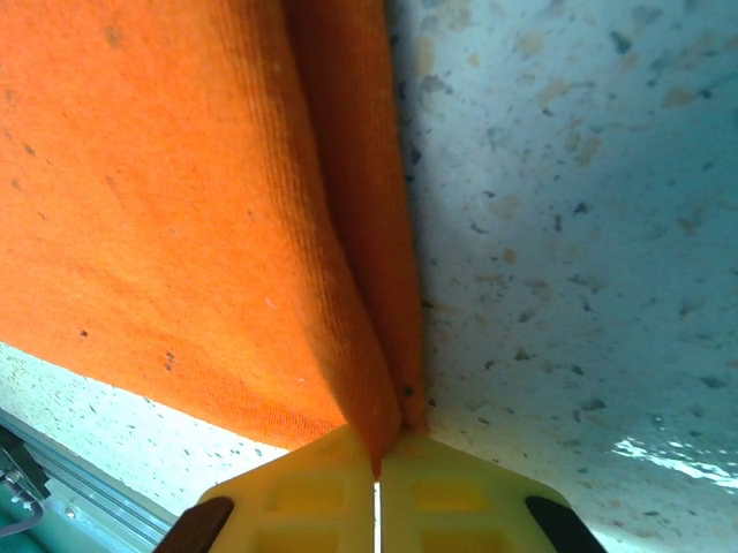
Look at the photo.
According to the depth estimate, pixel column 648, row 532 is 75 mm from the camera.
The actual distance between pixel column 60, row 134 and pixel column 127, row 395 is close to 110 mm.
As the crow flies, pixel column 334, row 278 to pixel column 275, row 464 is 32 mm.
